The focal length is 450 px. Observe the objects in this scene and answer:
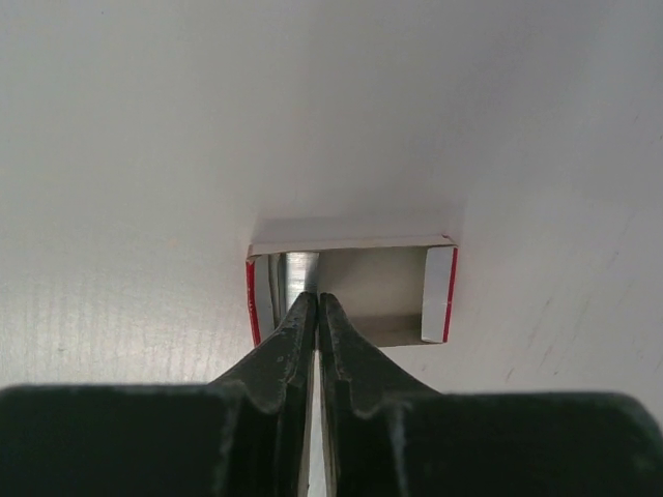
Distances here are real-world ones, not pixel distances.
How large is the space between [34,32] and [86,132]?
2.8 centimetres

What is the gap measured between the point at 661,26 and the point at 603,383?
13.2 centimetres

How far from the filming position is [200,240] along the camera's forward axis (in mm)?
147

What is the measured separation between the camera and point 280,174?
0.460 feet

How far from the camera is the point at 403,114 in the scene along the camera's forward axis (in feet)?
0.446

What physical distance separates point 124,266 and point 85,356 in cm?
4.2

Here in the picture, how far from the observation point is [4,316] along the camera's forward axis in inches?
6.01

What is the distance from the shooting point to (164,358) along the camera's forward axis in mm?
164

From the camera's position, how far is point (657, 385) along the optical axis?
186 mm

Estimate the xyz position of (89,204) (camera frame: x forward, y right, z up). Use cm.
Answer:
(14.0, -7.7, 1.4)

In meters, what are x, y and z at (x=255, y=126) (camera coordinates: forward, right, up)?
(0.134, -0.023, 0.037)

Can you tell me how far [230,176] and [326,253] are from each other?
0.040 meters

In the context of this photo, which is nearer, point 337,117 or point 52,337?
point 337,117

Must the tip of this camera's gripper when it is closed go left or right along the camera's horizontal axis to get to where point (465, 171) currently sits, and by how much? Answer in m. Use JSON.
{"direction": "right", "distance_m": 0.049}

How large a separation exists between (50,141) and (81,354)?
78 millimetres

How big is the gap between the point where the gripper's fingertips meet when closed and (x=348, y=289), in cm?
1.3

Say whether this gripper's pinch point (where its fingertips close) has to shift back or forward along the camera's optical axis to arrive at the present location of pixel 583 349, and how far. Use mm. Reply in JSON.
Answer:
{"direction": "forward", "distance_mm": 26}

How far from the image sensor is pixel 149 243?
5.75 inches

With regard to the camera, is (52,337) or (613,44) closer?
(613,44)

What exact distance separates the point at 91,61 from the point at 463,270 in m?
0.134

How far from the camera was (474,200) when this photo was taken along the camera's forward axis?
0.486 feet

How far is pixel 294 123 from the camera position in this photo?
0.135 m

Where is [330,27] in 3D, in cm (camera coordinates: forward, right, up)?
(12.5, 0.0, 6.2)

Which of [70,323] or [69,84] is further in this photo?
[70,323]

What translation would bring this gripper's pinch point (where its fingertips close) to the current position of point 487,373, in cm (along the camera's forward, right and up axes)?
(2.8, 6.7, -3.2)
